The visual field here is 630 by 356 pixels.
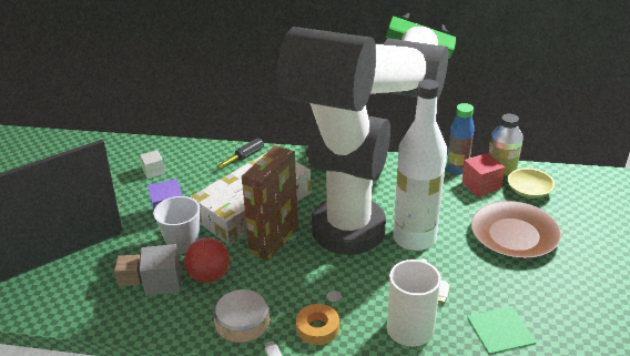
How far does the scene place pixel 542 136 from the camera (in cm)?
168.0

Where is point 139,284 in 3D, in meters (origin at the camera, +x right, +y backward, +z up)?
(-0.292, -1.139, -0.177)

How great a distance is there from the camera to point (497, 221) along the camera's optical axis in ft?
4.099

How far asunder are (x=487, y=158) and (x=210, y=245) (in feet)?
1.826

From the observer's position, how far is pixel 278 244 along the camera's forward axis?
1198 millimetres

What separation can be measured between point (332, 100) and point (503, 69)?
79.6 cm

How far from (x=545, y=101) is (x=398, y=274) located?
790 millimetres

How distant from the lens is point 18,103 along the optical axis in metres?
1.868

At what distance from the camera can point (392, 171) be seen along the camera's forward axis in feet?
4.545

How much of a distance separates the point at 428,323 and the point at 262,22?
882 mm

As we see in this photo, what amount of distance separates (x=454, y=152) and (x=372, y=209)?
8.89 inches

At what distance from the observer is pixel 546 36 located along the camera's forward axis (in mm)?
1533

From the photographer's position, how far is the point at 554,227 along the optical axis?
1.214 meters

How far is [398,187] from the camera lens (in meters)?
1.149

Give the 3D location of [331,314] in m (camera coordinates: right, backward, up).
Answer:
(0.025, -1.057, -0.209)

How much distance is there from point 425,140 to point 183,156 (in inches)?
22.58

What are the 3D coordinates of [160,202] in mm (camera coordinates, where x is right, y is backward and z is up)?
(-277, -1237, -44)

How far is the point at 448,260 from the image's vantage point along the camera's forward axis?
46.32 inches
